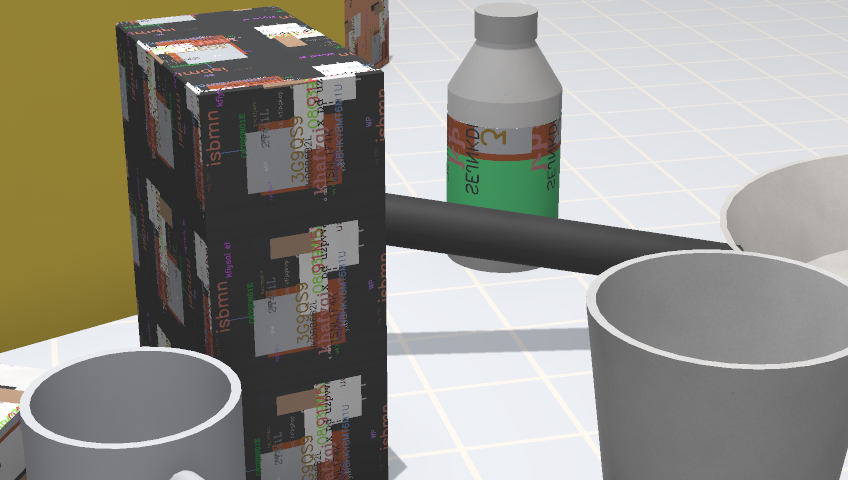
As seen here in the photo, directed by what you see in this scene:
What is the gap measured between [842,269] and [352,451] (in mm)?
303

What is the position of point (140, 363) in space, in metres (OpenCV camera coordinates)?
(-0.090, 0.039, 0.489)

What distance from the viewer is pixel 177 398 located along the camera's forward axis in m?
0.493

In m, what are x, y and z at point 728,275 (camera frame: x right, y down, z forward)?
(0.099, 0.012, 0.502)

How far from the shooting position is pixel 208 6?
26.78 inches

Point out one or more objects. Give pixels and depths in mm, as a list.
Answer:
- bottle (504,123): 722 mm

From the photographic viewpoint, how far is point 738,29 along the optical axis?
1.198m

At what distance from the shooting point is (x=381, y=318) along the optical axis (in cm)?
54.1

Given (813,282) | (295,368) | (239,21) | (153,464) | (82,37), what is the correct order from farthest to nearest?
(82,37)
(239,21)
(295,368)
(813,282)
(153,464)

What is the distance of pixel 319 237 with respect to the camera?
51.9 centimetres

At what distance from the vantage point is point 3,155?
642mm

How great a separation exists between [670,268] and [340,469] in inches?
5.65

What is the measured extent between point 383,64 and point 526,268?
1.243 ft

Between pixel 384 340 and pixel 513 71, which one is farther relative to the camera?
pixel 513 71

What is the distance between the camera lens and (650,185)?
2.844ft

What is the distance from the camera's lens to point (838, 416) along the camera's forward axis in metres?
0.443

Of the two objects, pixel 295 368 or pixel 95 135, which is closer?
pixel 295 368

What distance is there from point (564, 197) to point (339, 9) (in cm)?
19.1
